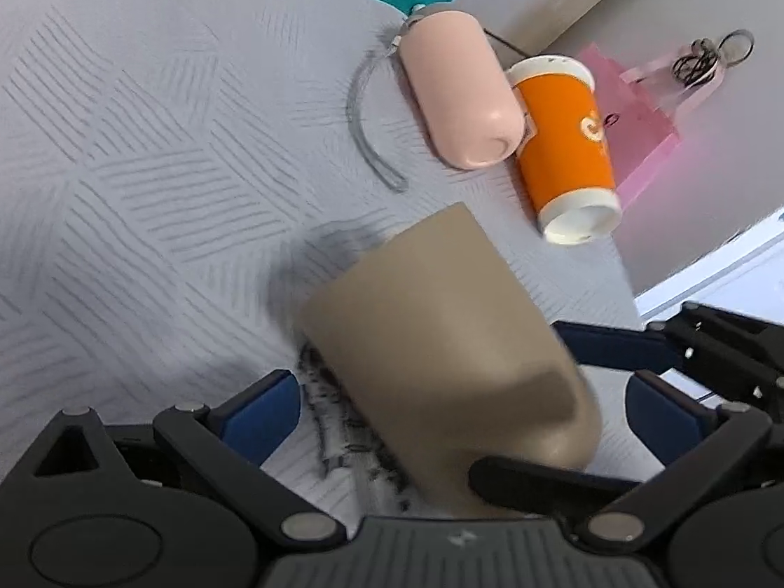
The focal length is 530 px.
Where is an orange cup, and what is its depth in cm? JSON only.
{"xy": [563, 157], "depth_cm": 36.4}
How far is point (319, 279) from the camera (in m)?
0.21
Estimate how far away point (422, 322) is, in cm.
15.4
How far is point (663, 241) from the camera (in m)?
0.90
